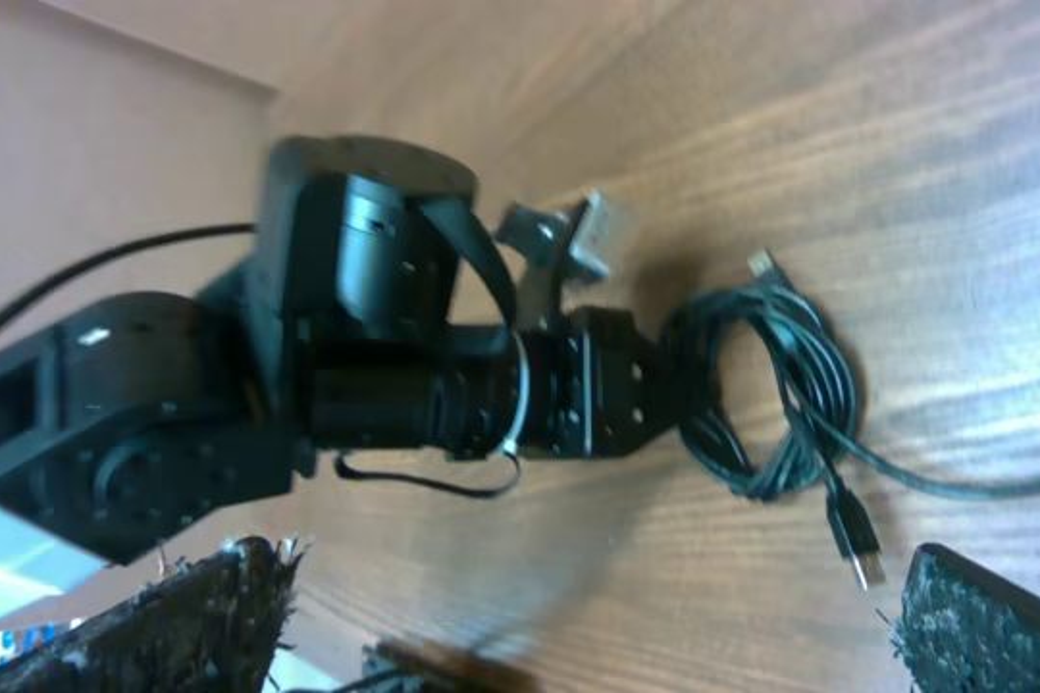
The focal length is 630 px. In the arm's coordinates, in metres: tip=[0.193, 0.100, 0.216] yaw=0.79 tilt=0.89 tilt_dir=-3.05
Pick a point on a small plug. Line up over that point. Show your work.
Small plug: at (846, 511)
Going straight down, the gripper lands at: (977, 465)
Offset right in the picture ~ -0.052 m
Offset up in the picture ~ -0.023 m
Picture right, in the arm's axes = (cos(yaw), sin(yaw)) = (cos(0.79), sin(0.79)) = (0.704, 0.710)
Picture up, in the arm's axes = (-sin(yaw), cos(yaw)) = (-0.710, 0.704)
Move = offset right * picture right + offset up * picture up = -0.052 * (0.704, 0.710) + (-0.023) * (-0.710, 0.704) = (-0.020, -0.053) m
Target = tip + move = (0.193, 0.100) + (-0.020, -0.053) = (0.173, 0.047) m
Distance to move = sqrt((-0.020)**2 + (-0.053)**2) = 0.057 m
Lined up before moving (within 0.02 m)? 0.057 >= 0.02, so no
